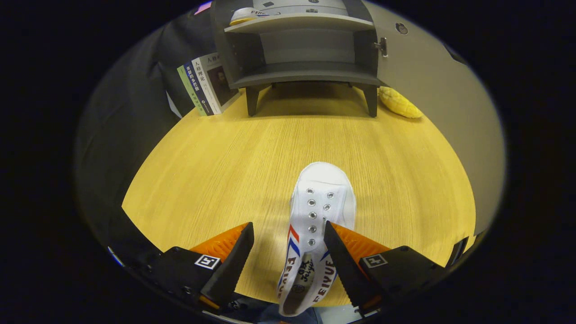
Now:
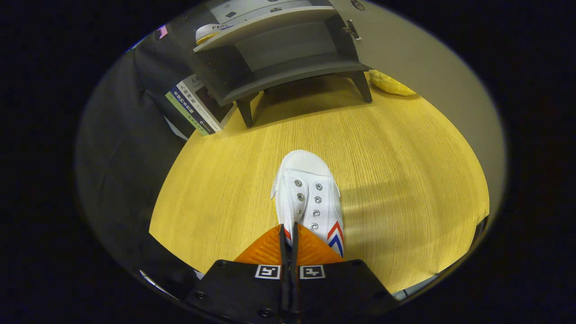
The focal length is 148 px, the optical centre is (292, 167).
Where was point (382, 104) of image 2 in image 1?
[385, 120]
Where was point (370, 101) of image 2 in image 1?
[374, 115]
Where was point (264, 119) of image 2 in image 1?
[267, 111]
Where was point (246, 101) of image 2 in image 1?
[256, 89]
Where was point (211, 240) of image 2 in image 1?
[189, 224]
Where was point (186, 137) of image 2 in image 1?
[180, 115]
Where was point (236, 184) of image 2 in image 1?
[228, 170]
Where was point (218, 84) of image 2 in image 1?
[235, 67]
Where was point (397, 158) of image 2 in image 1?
[390, 172]
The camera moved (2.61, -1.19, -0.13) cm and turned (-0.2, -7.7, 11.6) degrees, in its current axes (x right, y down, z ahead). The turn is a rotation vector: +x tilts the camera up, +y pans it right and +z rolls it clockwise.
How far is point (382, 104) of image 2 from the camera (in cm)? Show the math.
In image 1: (385, 120)
Lens distortion: too large to triangulate
Depth ≈ 25.6 cm
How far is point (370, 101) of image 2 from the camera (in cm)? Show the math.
In image 1: (374, 115)
Lens distortion: too large to triangulate
Depth ≈ 26.7 cm
